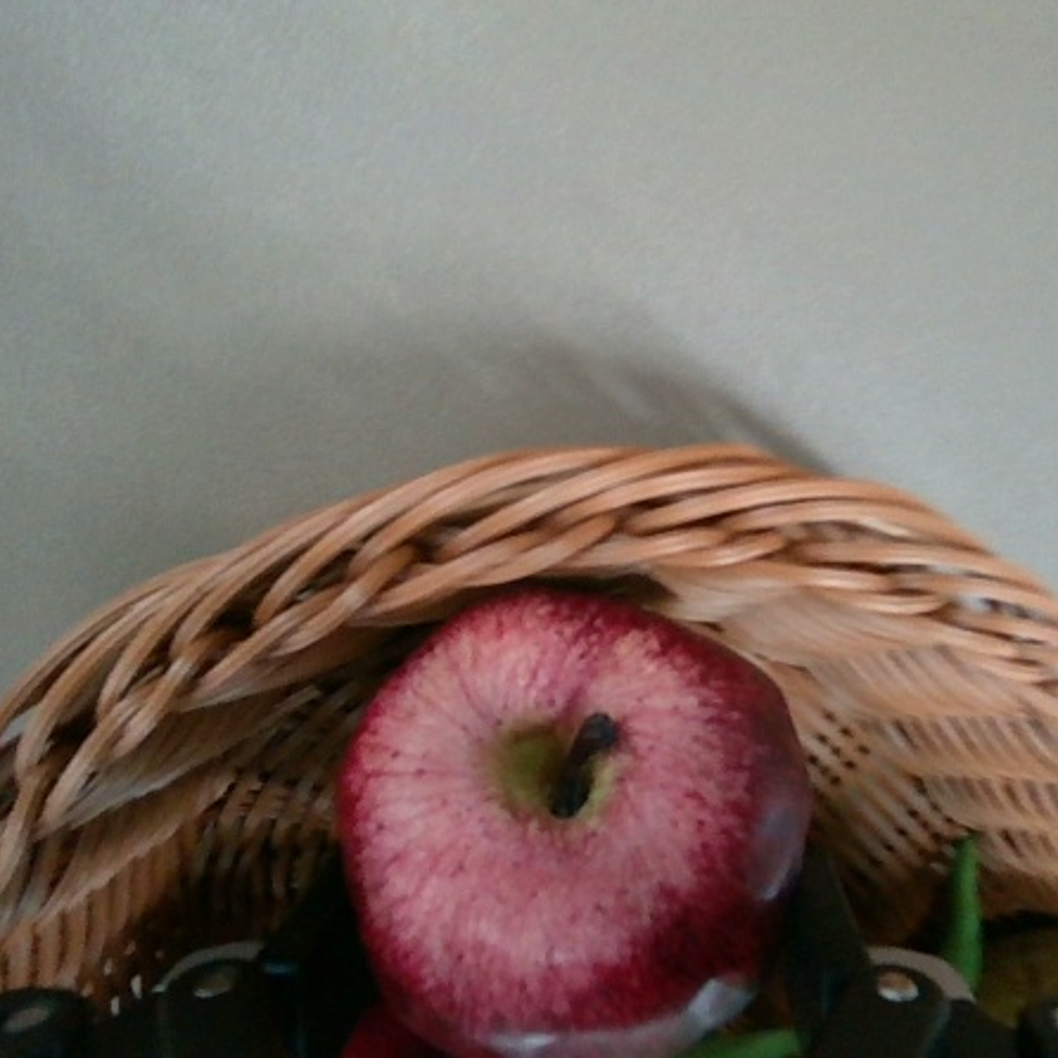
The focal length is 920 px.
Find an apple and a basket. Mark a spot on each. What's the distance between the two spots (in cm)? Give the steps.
Apple: at (575, 788), depth ≈ 12.7 cm
Basket: at (105, 838), depth ≈ 14.6 cm
Difference in the image plane ≈ 7.8 cm
Depth difference = 14.6 - 12.7 = 1.9 cm
Total distance = sqrt(difference in the image plane^2 + depth difference^2) = sqrt(7.8^2 + 1.9^2) = 8.0 cm
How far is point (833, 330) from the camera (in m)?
0.193
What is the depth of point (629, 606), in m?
0.134
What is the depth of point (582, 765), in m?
0.126
